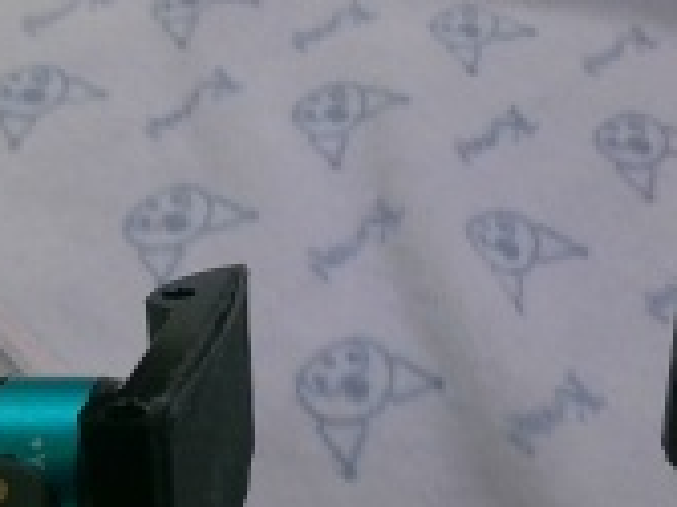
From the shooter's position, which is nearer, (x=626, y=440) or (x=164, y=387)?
(x=164, y=387)

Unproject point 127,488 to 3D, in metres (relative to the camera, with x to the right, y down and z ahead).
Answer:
(-0.018, 0.020, 0.074)

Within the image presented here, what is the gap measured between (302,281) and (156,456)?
129 millimetres

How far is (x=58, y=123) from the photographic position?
234 mm

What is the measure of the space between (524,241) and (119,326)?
9.6 cm

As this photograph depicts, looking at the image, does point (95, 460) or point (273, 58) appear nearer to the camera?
point (95, 460)

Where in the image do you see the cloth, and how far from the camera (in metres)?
(573, 111), 0.239 metres

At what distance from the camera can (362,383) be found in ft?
0.606

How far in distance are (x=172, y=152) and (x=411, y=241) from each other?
66mm

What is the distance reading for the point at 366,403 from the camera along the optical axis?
0.182 metres

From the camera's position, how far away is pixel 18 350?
0.189m

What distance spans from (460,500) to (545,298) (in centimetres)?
5.4

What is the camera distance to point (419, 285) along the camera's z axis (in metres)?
0.201

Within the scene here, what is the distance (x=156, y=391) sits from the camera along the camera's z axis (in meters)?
0.076

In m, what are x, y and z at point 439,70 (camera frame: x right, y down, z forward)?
(0.029, -0.051, 0.249)

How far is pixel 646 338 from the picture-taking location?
0.632 ft

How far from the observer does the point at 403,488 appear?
0.557ft

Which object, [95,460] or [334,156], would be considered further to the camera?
[334,156]
